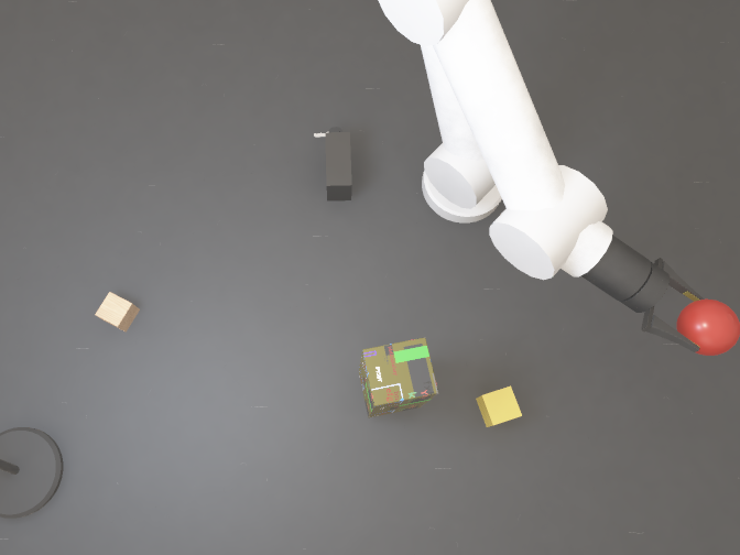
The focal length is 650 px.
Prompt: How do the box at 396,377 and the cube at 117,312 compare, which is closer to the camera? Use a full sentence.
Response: Of the box at 396,377 and the cube at 117,312, nearest the camera position is the box.

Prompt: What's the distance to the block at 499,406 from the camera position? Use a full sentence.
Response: From where the picture was taken, the block at 499,406 is about 92.1 cm away.

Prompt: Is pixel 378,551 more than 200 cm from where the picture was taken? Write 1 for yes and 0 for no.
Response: 0

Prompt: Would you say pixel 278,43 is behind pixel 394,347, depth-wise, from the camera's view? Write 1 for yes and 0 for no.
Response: 1

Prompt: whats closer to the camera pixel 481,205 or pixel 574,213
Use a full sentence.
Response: Between pixel 481,205 and pixel 574,213, the one closer to the camera is pixel 574,213.

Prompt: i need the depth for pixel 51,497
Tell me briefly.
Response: The distance between the lens and pixel 51,497 is 89.1 cm.

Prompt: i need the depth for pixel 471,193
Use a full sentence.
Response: By my estimate, pixel 471,193 is 92.9 cm from the camera.

